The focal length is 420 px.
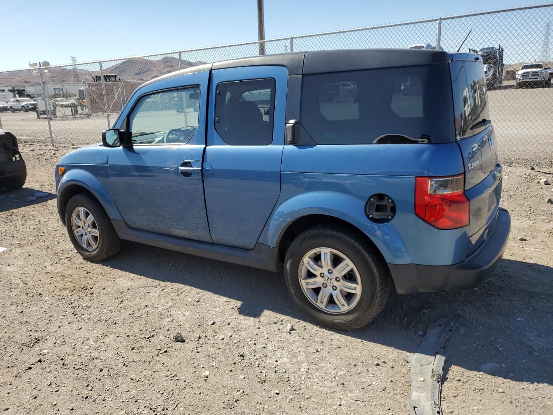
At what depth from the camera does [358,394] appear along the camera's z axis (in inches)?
103

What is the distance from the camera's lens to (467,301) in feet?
11.7

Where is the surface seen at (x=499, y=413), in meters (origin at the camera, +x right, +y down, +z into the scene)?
(1.25, 1.16, 2.38)

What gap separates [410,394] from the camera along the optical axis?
258cm

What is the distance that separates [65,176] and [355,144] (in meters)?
3.43

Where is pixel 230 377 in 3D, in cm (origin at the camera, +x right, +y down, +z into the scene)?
(-31, 113, 283)

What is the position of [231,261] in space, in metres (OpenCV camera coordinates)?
(-0.40, 0.48, 3.76)

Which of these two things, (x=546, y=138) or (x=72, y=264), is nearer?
(x=72, y=264)

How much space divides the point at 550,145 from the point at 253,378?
28.9 ft

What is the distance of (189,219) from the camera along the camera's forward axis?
3.90 m

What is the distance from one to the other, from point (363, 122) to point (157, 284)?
2606 millimetres

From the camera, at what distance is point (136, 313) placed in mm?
3695

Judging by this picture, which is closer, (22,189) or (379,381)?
(379,381)

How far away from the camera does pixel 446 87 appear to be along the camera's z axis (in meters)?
2.71

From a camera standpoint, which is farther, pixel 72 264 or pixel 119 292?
pixel 72 264

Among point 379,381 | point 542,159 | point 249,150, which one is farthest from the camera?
point 542,159

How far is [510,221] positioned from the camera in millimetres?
3621

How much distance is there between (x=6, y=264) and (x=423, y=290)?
15.1ft

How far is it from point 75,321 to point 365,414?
2.51 meters

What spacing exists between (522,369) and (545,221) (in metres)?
3.28

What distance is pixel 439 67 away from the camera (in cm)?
272

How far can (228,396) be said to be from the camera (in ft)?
8.69

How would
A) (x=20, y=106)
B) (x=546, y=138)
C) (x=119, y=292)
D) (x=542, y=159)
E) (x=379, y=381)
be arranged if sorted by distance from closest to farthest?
1. (x=379, y=381)
2. (x=119, y=292)
3. (x=542, y=159)
4. (x=546, y=138)
5. (x=20, y=106)
